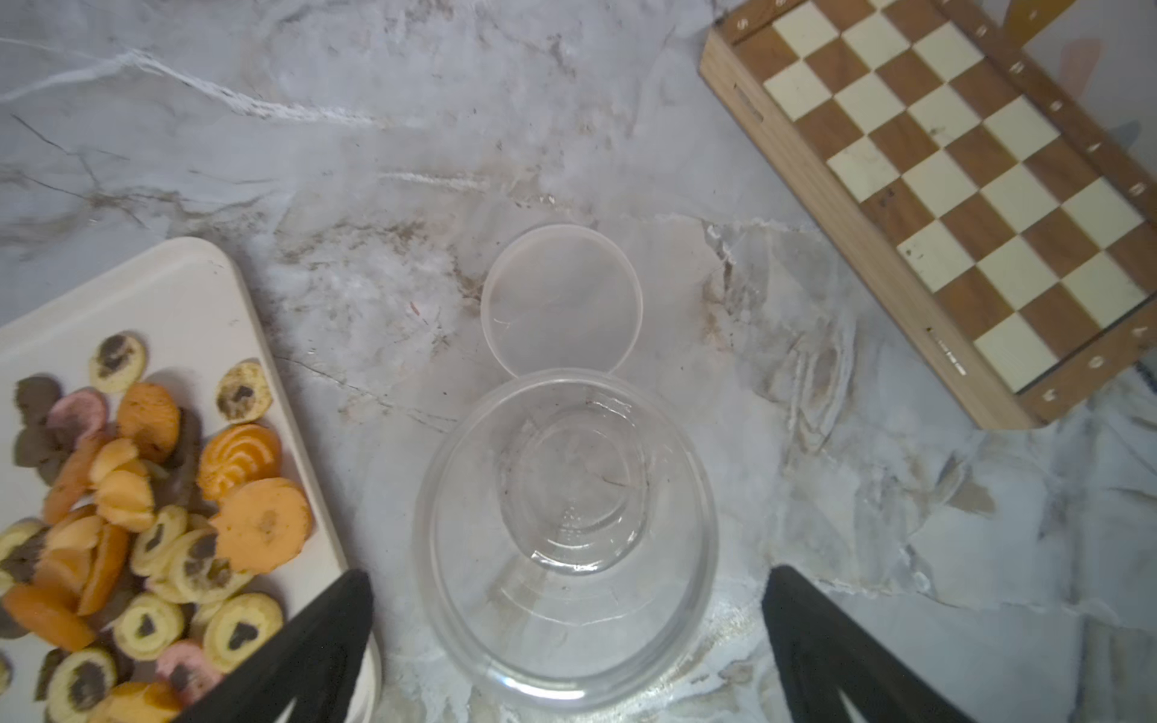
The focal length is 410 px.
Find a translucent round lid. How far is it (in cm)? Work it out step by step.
Location: (560, 292)
Edges: (482, 302), (641, 295)
Apparent size = √((641 - 482)² + (302 - 295)²) = 159 px
Actual size ≈ 8.6 cm
Depth = focal length × actual size / apparent size = 410 × 8.6 / 159 = 22.2 cm
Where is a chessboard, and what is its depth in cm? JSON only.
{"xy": [982, 191], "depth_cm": 19.1}
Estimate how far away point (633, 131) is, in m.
0.241
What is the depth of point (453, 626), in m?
0.195
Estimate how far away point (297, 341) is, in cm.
22.7
